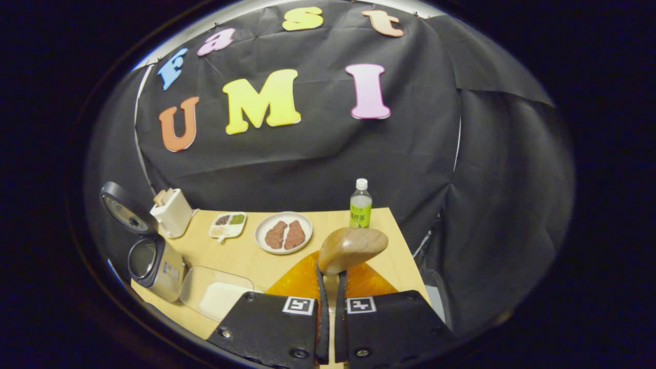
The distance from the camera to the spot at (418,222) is 82.2 cm.
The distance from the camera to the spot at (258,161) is 70.2 cm.
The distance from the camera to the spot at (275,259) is 44.9 cm.
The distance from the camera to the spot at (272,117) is 62.4 cm.
